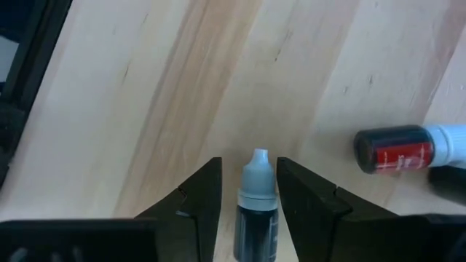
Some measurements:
<question>How should the TCP move vertically in its camera image, up or down, to point straight at the small bottle at pixel (x=256, y=230)?</question>
<answer>down</answer>
